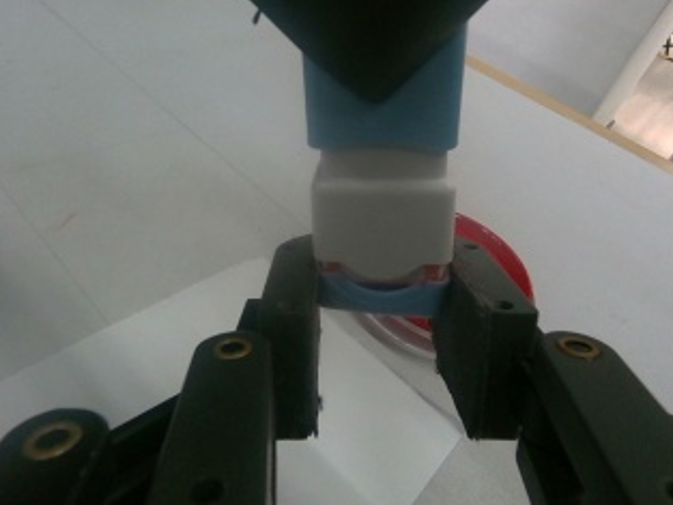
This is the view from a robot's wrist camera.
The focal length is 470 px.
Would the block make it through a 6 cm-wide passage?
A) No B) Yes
B)
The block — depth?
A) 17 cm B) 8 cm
B)
